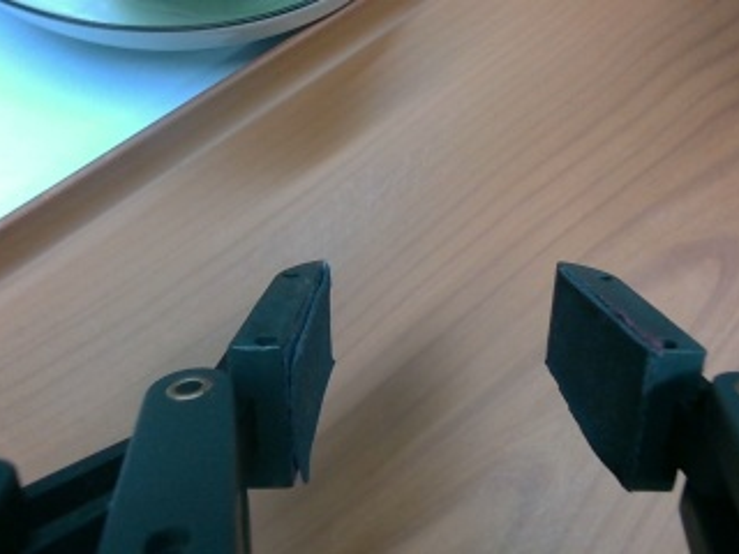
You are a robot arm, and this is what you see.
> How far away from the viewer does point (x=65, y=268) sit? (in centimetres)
14.6 cm
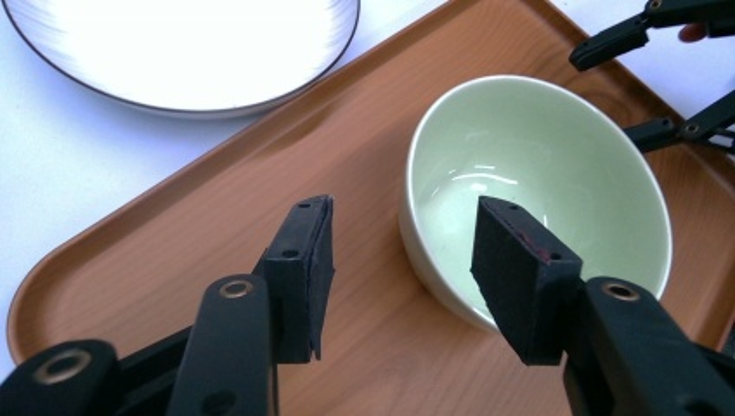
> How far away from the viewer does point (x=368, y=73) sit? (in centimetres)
24.1 cm
